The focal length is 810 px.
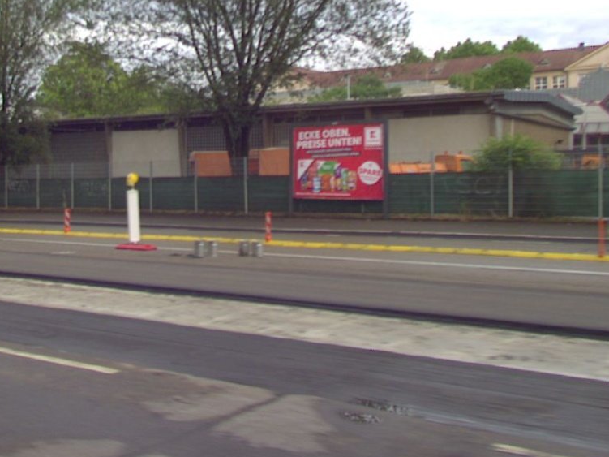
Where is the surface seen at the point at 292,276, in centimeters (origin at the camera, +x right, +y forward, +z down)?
(-22, 1309, 73)

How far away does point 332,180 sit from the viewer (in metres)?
29.7

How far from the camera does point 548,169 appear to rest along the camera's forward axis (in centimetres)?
2674

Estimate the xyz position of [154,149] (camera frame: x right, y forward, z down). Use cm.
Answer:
(-911, 4843, -465)

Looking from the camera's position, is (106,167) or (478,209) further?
(106,167)

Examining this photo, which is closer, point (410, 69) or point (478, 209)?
point (478, 209)

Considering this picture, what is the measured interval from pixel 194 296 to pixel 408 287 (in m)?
2.85

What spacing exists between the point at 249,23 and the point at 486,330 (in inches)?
1002

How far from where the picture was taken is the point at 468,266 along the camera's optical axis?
50.3ft

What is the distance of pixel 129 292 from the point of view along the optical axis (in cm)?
1160

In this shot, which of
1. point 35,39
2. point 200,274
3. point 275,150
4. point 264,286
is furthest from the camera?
point 275,150

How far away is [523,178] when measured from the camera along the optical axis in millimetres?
26659

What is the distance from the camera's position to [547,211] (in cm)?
2631

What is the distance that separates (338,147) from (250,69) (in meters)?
5.98

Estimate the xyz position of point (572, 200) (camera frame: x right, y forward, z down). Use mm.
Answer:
(7748, 25976, -859)

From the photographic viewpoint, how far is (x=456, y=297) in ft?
34.9

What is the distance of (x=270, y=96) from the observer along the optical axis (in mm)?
32415

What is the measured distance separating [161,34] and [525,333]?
2686 centimetres

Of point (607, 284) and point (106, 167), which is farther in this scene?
point (106, 167)

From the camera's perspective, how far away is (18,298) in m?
11.5

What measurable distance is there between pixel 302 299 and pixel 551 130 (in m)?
36.2

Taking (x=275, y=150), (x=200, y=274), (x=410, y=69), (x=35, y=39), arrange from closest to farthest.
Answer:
(x=200, y=274) → (x=410, y=69) → (x=35, y=39) → (x=275, y=150)

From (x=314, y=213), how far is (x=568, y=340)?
72.3ft
